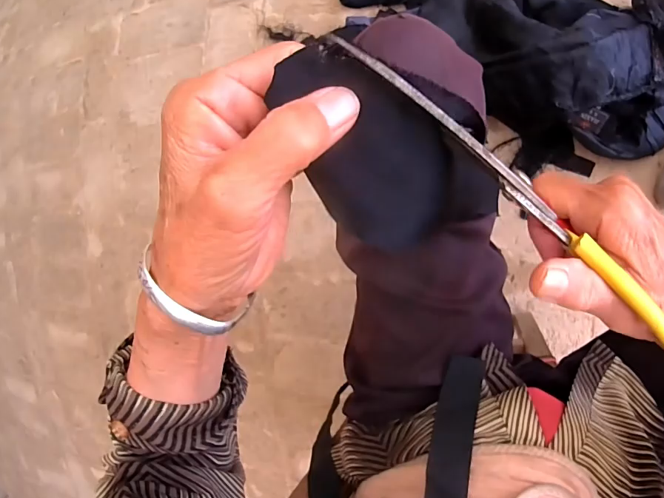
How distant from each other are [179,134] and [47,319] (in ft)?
3.871

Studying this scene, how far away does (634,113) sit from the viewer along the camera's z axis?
0.578 meters

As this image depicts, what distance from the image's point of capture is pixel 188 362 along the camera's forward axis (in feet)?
0.742

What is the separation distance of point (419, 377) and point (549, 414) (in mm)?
109

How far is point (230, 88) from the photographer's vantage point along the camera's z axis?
0.512 ft

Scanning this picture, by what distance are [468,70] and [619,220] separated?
0.186 m

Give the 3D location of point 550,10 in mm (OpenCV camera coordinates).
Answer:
(311, -368, 562)

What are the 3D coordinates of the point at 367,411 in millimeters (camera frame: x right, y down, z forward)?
(30, 149, 399)

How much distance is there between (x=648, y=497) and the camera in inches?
10.25

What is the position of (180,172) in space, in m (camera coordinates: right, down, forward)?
(-0.057, -0.028, 0.160)

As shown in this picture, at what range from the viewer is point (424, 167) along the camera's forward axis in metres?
0.177

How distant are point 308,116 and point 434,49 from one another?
0.199 metres

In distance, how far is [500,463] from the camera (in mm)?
295

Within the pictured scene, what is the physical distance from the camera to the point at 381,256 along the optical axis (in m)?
0.334

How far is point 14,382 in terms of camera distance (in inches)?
46.53

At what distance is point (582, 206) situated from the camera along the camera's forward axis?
19.3 cm
